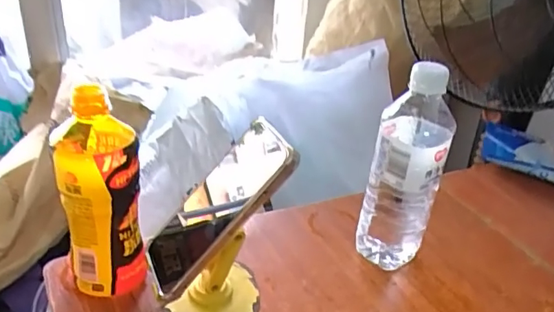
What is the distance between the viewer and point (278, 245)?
0.555m

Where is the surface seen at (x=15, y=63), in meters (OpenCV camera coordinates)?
(-0.537, -0.186, 1.084)

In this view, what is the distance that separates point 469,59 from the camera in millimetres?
721

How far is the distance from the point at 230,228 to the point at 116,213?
10.1cm

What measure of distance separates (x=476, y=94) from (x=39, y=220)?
70.8 centimetres

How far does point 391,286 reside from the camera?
51.8 centimetres

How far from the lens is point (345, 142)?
109.7 cm

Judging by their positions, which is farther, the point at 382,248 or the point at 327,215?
the point at 327,215

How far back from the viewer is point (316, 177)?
114.5 cm

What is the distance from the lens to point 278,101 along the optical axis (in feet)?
3.480

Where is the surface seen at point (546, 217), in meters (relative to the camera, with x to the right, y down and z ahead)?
(0.350, 0.082, 0.655)

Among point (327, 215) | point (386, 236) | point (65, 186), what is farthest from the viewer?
point (327, 215)

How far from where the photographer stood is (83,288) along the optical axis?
18.36 inches

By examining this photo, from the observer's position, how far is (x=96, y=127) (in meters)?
0.458

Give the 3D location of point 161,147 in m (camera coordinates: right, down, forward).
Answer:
(-0.168, -0.009, 0.755)

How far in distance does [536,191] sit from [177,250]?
514 mm

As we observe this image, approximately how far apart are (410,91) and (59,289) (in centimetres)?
37.7

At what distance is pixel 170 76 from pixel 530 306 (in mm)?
976

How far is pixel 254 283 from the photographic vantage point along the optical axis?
509 mm

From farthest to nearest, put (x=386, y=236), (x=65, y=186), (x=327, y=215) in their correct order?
1. (x=327, y=215)
2. (x=386, y=236)
3. (x=65, y=186)

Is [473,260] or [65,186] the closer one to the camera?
[65,186]

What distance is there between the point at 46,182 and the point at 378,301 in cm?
53.4

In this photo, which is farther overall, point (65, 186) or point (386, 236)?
point (386, 236)
